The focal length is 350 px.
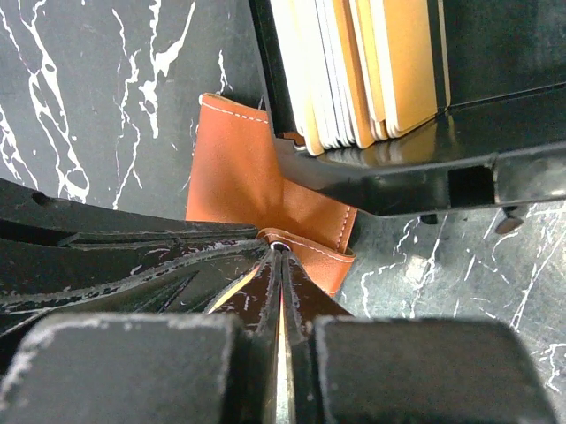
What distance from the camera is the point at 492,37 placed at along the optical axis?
0.366 ft

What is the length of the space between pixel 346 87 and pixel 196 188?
9.4cm

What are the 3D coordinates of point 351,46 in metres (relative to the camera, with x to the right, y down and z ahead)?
(0.017, -0.043, 0.088)

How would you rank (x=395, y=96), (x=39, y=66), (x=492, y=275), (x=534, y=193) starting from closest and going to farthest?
(x=534, y=193)
(x=395, y=96)
(x=492, y=275)
(x=39, y=66)

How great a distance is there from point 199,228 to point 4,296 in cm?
6.7

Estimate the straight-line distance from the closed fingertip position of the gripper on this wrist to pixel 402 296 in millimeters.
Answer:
58

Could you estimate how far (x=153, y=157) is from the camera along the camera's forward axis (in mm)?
180

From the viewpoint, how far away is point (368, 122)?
0.313ft

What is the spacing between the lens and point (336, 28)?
3.41 inches

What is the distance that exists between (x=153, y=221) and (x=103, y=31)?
0.109m

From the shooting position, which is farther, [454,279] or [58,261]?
[454,279]

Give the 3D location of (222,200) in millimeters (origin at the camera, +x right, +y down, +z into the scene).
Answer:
(-30, -7, 160)

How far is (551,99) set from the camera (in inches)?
3.99

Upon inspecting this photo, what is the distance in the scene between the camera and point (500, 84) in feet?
0.378

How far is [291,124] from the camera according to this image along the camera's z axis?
112 mm

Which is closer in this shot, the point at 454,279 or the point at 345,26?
the point at 345,26

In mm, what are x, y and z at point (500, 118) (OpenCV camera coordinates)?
(58, -26, 93)

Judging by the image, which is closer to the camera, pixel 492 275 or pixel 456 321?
pixel 456 321

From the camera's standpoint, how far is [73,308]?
8.5 centimetres

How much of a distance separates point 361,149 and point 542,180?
0.043m

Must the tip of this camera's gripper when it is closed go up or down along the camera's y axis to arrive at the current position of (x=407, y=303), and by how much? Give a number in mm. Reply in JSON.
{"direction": "down", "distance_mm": 21}

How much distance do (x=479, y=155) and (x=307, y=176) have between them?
0.163ft

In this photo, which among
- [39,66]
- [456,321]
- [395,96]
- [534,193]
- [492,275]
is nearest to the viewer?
[456,321]

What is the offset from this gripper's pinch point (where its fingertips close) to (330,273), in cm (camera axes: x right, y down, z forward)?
(2.1, 0.6, 0.2)

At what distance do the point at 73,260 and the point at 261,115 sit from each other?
9.0 cm

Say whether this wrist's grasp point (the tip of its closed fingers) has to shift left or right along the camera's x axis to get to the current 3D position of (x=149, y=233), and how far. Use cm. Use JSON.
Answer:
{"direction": "left", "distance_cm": 4.3}

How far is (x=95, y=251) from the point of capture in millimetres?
96
